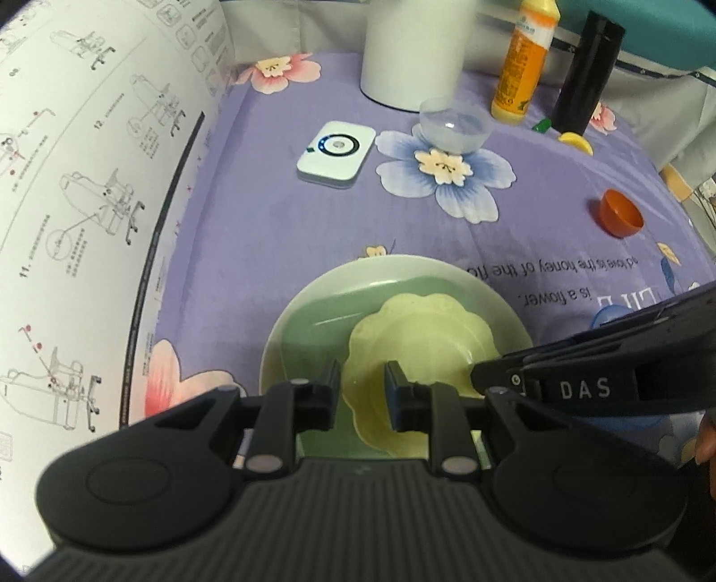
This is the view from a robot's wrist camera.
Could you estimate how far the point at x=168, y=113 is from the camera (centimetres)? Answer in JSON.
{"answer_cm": 27.4}

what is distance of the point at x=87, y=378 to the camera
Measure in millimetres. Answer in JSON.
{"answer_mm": 169}

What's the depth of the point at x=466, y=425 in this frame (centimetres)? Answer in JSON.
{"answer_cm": 7.7}

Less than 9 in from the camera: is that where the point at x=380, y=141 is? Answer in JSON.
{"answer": false}

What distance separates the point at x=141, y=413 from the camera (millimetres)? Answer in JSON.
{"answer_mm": 201}

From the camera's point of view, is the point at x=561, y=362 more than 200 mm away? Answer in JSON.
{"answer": false}

